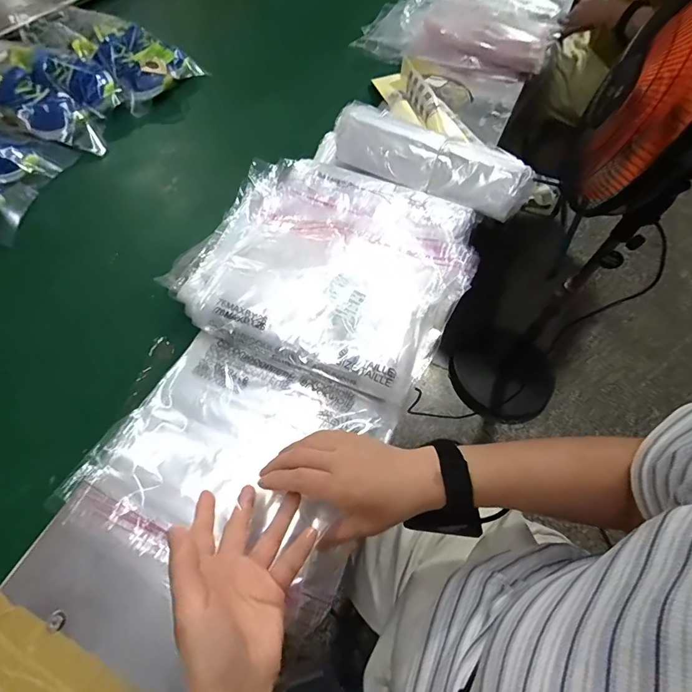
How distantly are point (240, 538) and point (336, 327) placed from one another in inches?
8.98

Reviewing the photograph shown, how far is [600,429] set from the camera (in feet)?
4.184

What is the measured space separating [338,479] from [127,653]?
0.230 m

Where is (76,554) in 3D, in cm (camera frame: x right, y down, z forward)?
(-24.8, 19.3, 36.5)

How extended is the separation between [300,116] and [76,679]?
98.1cm

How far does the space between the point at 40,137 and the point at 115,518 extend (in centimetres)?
65.7

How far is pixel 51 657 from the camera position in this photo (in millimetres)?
327

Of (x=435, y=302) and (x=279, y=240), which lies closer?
(x=435, y=302)

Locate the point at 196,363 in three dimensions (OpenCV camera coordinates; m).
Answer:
(-0.174, 0.021, 0.460)

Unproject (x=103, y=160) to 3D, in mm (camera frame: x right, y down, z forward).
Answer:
(-421, -322, 686)

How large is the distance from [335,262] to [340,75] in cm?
62.7

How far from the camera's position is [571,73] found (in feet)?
3.363

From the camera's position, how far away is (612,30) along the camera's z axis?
35.71 inches

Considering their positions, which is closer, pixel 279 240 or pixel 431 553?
pixel 431 553

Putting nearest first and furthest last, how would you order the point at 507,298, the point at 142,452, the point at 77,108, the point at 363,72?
1. the point at 142,452
2. the point at 77,108
3. the point at 363,72
4. the point at 507,298

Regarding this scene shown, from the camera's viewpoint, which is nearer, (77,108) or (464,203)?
(464,203)

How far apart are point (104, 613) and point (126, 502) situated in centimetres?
9.0

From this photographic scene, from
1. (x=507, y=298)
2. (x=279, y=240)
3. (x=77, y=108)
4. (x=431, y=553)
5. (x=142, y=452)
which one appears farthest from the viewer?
(x=507, y=298)

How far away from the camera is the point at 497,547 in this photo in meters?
0.411

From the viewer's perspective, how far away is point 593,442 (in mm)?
352

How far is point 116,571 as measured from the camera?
0.359 m

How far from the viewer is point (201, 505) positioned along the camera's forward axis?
1.088ft

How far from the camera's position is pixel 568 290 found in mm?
944
